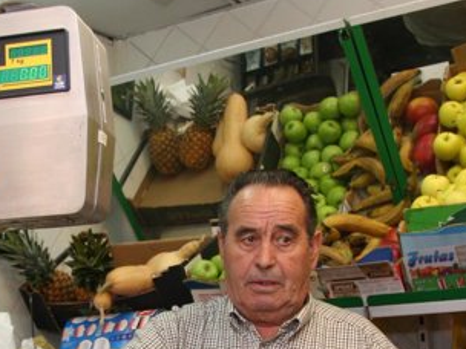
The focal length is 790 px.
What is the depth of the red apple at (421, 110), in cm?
335.5
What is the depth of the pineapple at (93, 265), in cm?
385.7
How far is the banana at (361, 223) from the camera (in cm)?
312.1
